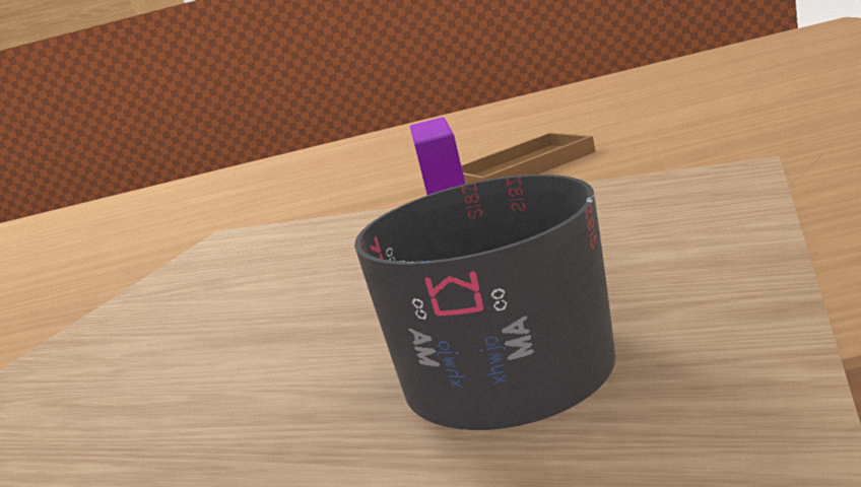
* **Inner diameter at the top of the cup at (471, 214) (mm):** 68
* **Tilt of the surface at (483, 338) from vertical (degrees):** 2
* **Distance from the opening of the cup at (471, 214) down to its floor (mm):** 46
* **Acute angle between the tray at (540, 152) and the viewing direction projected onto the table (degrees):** 66
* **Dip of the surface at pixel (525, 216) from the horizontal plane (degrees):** 88
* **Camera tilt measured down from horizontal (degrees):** 18
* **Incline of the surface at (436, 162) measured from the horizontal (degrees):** 90
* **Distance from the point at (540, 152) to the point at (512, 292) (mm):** 301
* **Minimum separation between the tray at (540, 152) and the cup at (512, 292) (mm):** 167
